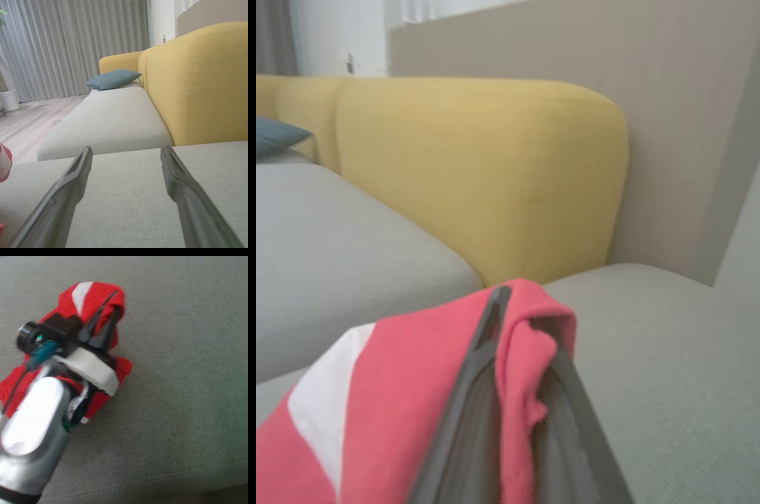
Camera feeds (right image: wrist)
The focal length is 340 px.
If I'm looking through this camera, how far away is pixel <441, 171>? Approximately 78.3 cm.
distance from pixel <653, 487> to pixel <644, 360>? Approximately 15.3 cm.
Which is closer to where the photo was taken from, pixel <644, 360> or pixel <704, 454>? Pixel <704, 454>.
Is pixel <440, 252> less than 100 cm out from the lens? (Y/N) Y.
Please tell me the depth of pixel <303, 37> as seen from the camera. Approximately 256.9 cm.
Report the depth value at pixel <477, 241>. Approximately 71.7 cm.
